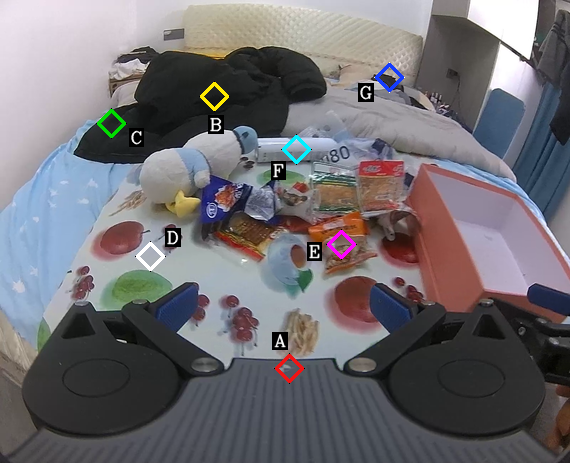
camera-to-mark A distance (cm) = 5.9
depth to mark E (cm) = 39.9
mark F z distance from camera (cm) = 62.5
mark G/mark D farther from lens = mark G
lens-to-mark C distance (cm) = 61.1
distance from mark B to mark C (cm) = 31.8
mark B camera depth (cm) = 63.8
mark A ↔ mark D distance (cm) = 38.3
